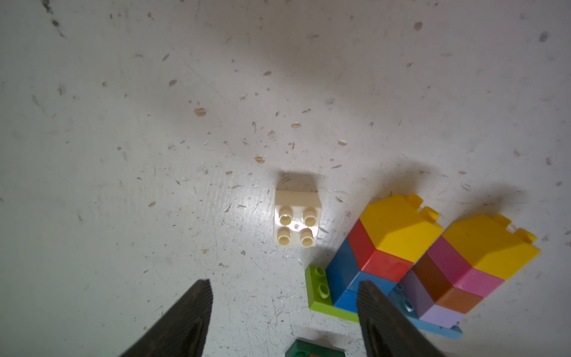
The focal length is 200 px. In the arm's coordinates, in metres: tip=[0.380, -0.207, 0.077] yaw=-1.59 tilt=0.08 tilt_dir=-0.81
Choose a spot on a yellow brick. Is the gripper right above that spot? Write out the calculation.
Yellow brick: pixel (403, 231)
Going straight down, the gripper lands at: (280, 232)
Offset right in the image ≈ 0.075 m
Offset up in the image ≈ 0.007 m
Image right, in the arm's axes = (cos(yaw), sin(yaw)) = (cos(-1.59), sin(-1.59)) = (-0.019, -1.000)
Image up, in the arm's axes = (-sin(yaw), cos(yaw)) = (1.000, -0.019)
Move = offset right × image right + offset up × image up = 0.075 × (-0.019, -1.000) + 0.007 × (1.000, -0.019) = (0.006, -0.075) m
New position = tip + move = (0.380, -0.207) + (0.006, -0.075) = (0.386, -0.282) m
Distance to move = √(0.006² + (-0.075)²) = 0.075 m
Lined up (within 0.02 m)? 0.075 ≥ 0.02, so no
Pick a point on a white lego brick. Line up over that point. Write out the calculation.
White lego brick: pixel (298, 206)
Going straight down, the gripper lands at: (280, 232)
Offset right in the image ≈ 0.012 m
Offset up in the image ≈ 0.018 m
Image right, in the arm's axes = (cos(yaw), sin(yaw)) = (cos(-1.59), sin(-1.59)) = (-0.019, -1.000)
Image up, in the arm's axes = (-sin(yaw), cos(yaw)) = (1.000, -0.019)
Move = offset right × image right + offset up × image up = 0.012 × (-0.019, -1.000) + 0.018 × (1.000, -0.019) = (0.018, -0.012) m
New position = tip + move = (0.380, -0.207) + (0.018, -0.012) = (0.398, -0.219) m
Distance to move = √(0.018² + (-0.012)²) = 0.022 m
Lined up before the move (within 0.02 m)? 0.022 ≥ 0.02, so no
